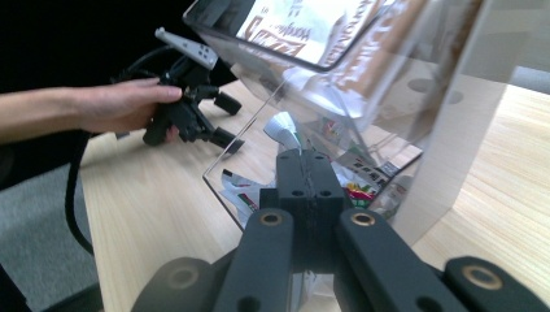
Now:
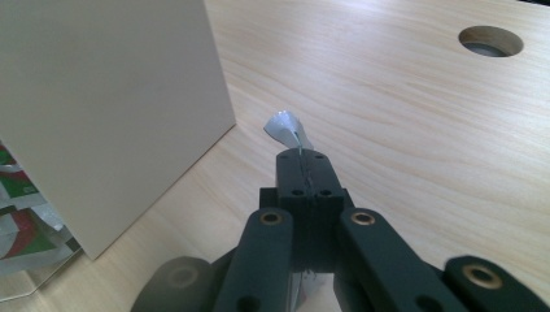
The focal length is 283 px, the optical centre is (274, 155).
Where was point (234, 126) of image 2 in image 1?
[450, 208]
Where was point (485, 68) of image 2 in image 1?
out of view
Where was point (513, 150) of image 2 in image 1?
out of view
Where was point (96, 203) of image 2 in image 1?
hidden
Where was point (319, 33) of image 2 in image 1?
[506, 142]
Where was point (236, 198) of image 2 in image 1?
hidden
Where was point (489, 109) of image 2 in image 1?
out of view
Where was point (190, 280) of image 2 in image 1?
on the gripper
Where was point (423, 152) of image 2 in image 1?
out of view
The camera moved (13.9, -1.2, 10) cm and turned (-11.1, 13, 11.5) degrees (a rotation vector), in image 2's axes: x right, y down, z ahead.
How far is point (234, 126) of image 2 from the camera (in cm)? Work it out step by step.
In image 1: (450, 208)
Lens distortion: small
Without the rotation = (450, 208) rotated by (11.1, -13, -11.5) degrees = (371, 124)
Disparity in x = 371 - 234 = 137 px
Pixels from centre = 371 - 274 = 97 px
Depth = (focal length * move right - pixels from centre * move ahead) / disparity = (283 * 13.9 - 97 * 10) / 137 = (3933.7 - 970) / 137 = 2963.7 / 137 = 21.6 cm
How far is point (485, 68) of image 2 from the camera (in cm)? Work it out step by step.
In image 1: out of view, so can't triangulate
Depth ≈ 22.5 cm
